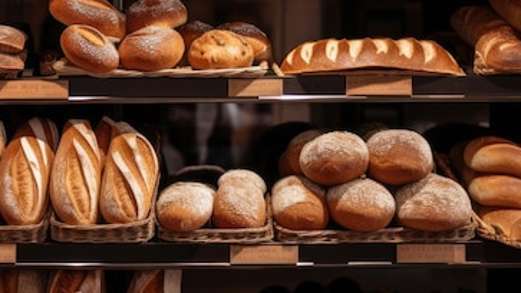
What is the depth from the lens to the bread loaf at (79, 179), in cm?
272.3
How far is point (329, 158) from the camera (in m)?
2.713
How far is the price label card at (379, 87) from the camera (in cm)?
266.6
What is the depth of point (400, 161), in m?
2.725
